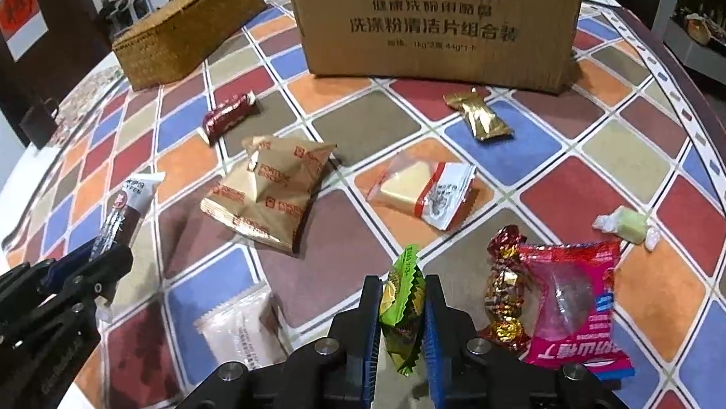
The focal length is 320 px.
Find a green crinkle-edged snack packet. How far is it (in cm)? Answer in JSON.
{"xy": [400, 311], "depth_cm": 9.4}
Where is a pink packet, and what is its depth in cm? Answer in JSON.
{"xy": [573, 329], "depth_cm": 11.6}
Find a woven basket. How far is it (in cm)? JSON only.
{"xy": [169, 43], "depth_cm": 30.6}
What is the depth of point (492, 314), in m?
0.145
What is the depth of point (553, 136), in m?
0.220
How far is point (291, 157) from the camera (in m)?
0.182
